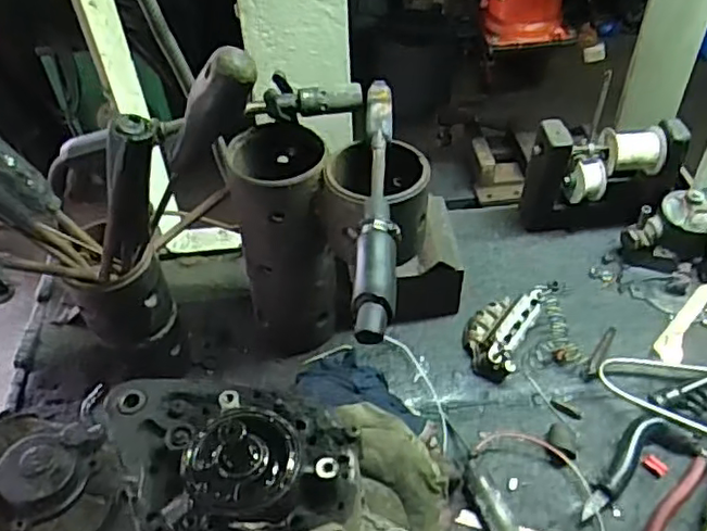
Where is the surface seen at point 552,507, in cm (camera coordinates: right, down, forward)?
(18.0, 21.9, 59.1)

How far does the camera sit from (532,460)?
0.624 metres

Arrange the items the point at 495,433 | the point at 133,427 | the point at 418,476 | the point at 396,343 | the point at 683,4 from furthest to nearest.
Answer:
the point at 683,4 → the point at 396,343 → the point at 495,433 → the point at 418,476 → the point at 133,427

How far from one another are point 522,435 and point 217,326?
34.3cm

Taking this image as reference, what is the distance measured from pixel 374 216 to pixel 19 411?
0.437 m

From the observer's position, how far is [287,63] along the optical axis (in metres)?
0.835

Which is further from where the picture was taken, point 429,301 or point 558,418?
point 429,301

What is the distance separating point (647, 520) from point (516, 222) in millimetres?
385

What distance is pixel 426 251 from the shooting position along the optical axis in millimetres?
689

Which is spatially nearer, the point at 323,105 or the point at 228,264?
the point at 323,105

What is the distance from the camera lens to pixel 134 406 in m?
0.404

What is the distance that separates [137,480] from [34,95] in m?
2.172

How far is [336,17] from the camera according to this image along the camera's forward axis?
2.623ft

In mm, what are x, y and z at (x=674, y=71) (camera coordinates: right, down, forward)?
(602, -364, 1242)

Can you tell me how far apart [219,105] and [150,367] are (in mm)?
390

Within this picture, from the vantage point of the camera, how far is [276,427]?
36.5 cm

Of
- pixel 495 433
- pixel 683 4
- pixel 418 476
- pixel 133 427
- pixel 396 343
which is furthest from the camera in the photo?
pixel 683 4

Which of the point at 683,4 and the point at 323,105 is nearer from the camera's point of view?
the point at 323,105

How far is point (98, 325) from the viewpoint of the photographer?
60.1cm

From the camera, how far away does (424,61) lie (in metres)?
2.723

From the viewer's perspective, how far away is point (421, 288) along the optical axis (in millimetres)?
742

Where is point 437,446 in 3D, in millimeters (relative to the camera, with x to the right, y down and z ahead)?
(78, 170, 614)

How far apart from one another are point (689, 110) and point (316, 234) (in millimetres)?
1023
